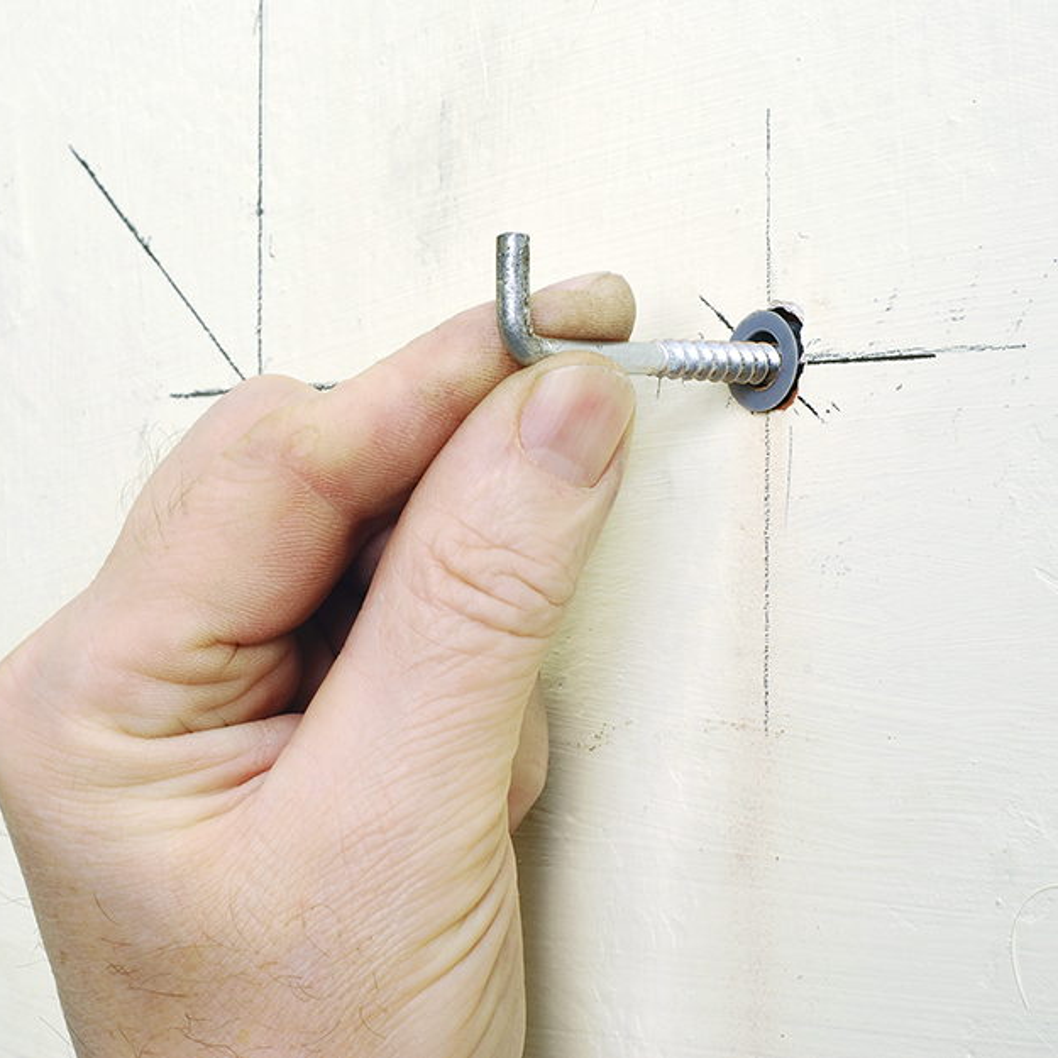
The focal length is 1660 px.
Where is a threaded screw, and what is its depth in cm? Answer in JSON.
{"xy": [667, 358], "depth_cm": 28.2}
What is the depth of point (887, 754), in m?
0.293
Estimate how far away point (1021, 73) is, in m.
0.281
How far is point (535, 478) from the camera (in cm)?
27.4
